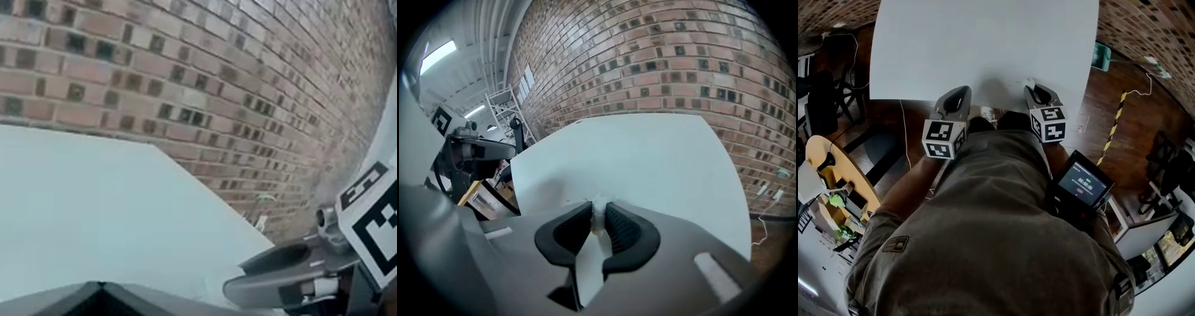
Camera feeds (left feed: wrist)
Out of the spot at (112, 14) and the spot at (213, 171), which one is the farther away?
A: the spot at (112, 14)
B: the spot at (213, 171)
B

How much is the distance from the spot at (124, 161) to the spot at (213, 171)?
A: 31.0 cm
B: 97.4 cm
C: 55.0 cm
C

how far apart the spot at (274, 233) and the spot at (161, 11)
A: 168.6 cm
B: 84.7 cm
A

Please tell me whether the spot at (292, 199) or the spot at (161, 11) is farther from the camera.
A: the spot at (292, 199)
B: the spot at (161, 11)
A

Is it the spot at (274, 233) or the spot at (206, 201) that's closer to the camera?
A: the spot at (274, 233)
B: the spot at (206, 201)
B

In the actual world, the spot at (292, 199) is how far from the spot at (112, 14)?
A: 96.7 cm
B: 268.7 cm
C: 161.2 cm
C

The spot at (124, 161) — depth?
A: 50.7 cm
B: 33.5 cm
A

